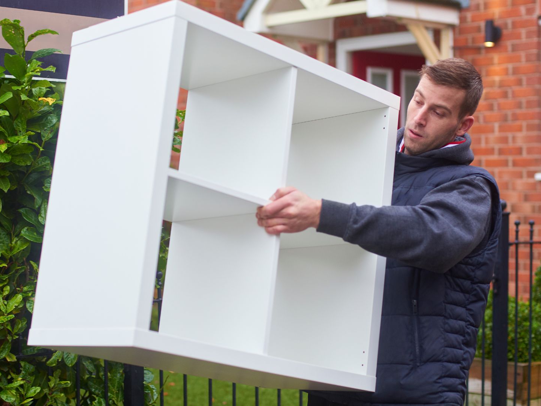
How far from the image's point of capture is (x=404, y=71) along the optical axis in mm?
7221

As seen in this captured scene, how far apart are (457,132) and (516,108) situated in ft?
13.8

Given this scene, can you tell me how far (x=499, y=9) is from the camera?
230 inches

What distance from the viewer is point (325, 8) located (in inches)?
232

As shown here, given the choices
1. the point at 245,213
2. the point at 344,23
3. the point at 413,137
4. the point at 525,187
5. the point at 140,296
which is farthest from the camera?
the point at 344,23

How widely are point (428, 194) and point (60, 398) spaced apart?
4.07 feet

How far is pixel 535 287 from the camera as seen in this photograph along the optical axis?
5.16 metres

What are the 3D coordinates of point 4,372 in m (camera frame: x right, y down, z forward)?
(-0.77, 0.49, 2.02)

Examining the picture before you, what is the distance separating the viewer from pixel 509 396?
4.61 meters

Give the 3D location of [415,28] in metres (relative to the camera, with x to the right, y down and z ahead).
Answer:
(1.21, -1.45, 5.66)

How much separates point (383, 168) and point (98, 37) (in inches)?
32.3

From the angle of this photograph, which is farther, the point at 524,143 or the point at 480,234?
the point at 524,143

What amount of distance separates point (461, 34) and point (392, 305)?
4.69m

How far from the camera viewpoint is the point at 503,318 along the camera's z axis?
12.4 feet

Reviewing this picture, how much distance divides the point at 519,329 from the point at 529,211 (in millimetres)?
1409

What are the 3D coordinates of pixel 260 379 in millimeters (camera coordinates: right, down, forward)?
(-24, 447, 1732)

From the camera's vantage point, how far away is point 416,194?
1.90 metres

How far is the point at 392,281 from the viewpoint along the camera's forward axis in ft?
6.20

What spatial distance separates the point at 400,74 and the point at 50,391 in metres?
5.85

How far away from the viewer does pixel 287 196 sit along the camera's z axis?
156 centimetres

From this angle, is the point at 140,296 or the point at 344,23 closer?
the point at 140,296

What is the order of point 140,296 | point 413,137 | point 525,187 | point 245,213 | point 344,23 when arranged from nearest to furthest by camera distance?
point 140,296, point 245,213, point 413,137, point 525,187, point 344,23
